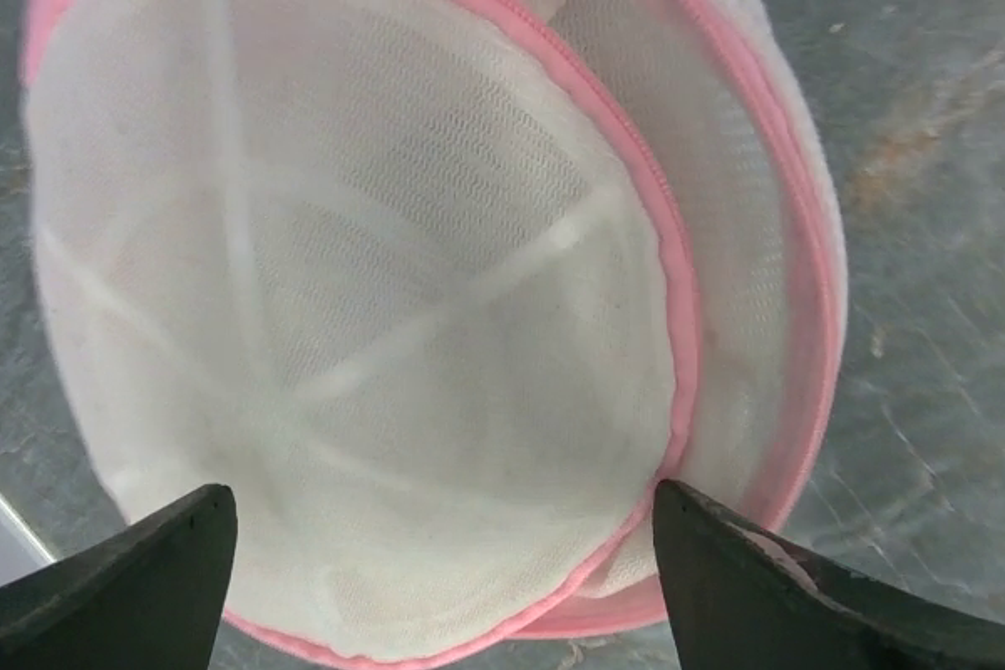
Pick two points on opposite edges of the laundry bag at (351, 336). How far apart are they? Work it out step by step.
Physical span ≈ 16.0 cm
Opposite edges: (49, 336), (841, 336)
Apparent span = 841 − 49 = 792 px
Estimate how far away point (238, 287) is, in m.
0.132
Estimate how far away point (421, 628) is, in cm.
17.2
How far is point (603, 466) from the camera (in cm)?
14.4
